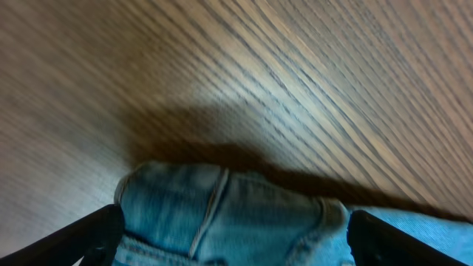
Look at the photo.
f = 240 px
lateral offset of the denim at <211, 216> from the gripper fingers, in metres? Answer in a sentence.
Laterally, the denim at <211, 216> lies away from the gripper tips by 0.012 metres left.

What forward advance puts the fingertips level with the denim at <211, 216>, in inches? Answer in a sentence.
Only counting the approach direction, the denim at <211, 216> is forward of the fingertip plane by 0.7 inches.

